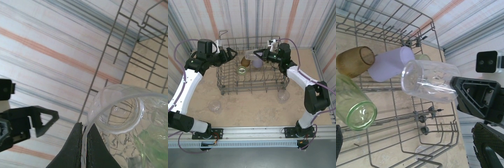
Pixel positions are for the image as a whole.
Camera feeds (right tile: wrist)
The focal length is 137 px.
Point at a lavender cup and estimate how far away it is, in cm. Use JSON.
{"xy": [390, 63], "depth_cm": 35.7}
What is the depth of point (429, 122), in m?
0.598
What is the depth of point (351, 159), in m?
0.362
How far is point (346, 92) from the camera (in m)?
0.273
